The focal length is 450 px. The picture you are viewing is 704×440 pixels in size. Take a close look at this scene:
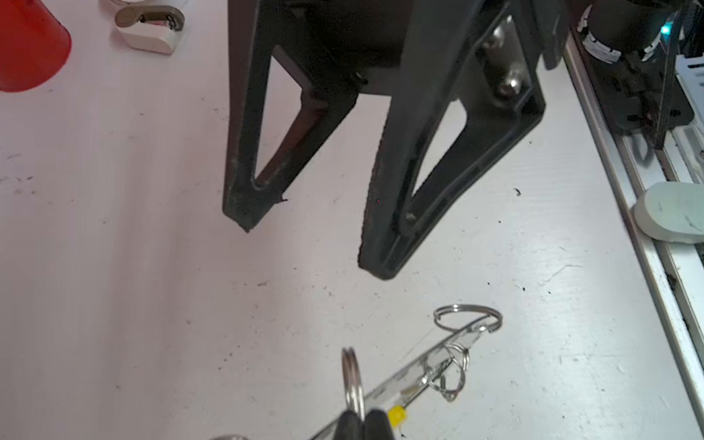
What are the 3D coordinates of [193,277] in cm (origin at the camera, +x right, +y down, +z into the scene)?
(-12.9, 4.2, 37.7)

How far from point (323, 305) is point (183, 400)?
0.118 meters

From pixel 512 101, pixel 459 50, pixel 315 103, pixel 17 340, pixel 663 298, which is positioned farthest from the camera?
pixel 17 340

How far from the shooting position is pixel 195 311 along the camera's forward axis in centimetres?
36.6

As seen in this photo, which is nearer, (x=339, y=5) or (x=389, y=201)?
(x=389, y=201)

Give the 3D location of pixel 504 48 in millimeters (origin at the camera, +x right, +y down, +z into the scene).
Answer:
(45, -48, 130)

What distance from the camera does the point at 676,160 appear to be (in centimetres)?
37.0

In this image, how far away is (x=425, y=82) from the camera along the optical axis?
11.3cm

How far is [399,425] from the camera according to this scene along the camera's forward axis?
0.320 metres

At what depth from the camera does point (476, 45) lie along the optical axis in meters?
0.113

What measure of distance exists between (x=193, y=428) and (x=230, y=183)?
24.6 centimetres

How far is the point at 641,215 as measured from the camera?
342mm

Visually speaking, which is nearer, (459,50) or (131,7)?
(459,50)

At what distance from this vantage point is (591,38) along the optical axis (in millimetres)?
398

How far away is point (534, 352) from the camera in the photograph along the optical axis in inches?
12.98

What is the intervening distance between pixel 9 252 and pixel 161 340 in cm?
16.8

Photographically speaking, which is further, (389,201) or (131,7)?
(131,7)

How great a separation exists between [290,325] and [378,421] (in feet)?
0.888

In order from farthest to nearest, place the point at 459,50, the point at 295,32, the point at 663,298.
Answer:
1. the point at 663,298
2. the point at 295,32
3. the point at 459,50

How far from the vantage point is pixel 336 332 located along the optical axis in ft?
1.143

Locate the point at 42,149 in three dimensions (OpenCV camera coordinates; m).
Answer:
(-0.301, -0.066, 0.443)

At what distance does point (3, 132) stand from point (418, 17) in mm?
501

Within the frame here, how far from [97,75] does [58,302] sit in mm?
224
